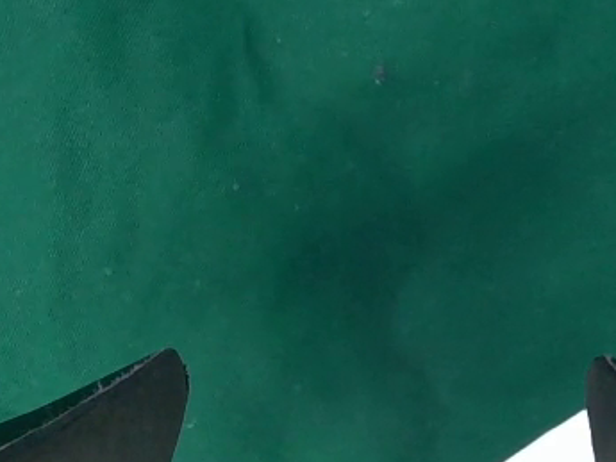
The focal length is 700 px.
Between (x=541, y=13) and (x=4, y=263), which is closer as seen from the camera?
(x=541, y=13)

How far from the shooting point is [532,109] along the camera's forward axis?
176mm

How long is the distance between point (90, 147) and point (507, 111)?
0.106m

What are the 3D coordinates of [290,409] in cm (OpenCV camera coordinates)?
(-0.5, 5.1, 19.9)

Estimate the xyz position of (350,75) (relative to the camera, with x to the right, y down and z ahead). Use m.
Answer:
(0.011, -0.039, 0.183)

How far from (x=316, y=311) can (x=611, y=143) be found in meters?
0.090

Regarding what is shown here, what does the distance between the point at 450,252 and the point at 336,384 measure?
0.049m

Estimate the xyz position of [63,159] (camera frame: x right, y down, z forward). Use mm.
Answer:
(-61, -17, 189)

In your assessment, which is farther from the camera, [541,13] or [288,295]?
[288,295]

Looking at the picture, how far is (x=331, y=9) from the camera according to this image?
18.0 cm

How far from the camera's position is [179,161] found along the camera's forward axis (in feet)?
0.618

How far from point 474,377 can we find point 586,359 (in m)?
0.032

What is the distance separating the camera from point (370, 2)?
0.586 feet

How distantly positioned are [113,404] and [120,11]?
0.105 m

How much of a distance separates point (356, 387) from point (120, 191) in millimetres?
82

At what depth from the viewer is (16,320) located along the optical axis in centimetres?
19.7

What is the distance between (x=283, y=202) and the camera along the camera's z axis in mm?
189

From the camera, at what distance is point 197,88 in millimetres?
185

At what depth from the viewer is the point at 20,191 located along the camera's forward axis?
191 mm

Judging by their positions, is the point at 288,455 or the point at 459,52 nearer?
the point at 459,52

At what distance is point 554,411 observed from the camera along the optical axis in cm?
19.1
